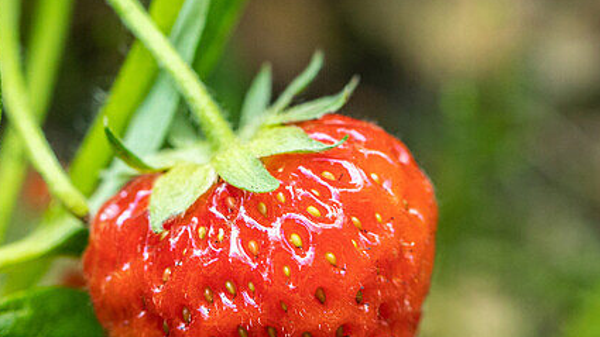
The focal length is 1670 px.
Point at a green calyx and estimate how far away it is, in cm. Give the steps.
Pixel: (239, 145)
Endpoints: (148, 205), (353, 81)
Size in pixels = √((353 - 148)² + (205 - 81)²) = 240 px
Physical size ≈ 2.0 cm
Depth = focal length · physical size / size in pixels = 1670 · 2.0 / 240 = 13.9 cm
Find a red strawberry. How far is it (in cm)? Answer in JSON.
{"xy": [273, 293], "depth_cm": 13.5}
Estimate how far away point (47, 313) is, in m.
0.141
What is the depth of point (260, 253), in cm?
13.5
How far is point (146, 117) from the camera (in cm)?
15.7
